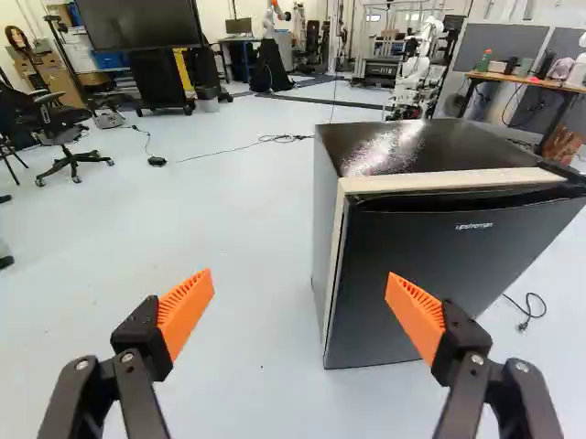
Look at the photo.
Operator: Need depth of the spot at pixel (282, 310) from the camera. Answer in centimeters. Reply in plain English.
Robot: In camera coordinates, the spot at pixel (282, 310) has a depth of 104.8 centimeters.
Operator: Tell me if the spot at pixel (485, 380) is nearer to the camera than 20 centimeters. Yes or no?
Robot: yes
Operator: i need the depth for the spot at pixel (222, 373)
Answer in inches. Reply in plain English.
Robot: Seen from the camera, the spot at pixel (222, 373) lies at a depth of 33.3 inches.
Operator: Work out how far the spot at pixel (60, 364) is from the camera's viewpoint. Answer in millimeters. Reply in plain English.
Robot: Along the camera's viewing axis, the spot at pixel (60, 364) is 848 millimeters out.
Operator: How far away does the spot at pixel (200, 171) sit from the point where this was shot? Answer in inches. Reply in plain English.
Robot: Measured from the camera, the spot at pixel (200, 171) is 84.4 inches away.
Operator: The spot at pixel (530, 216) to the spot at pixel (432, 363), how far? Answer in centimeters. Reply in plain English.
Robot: A straight line from the spot at pixel (530, 216) to the spot at pixel (432, 363) would be 46.7 centimeters long.
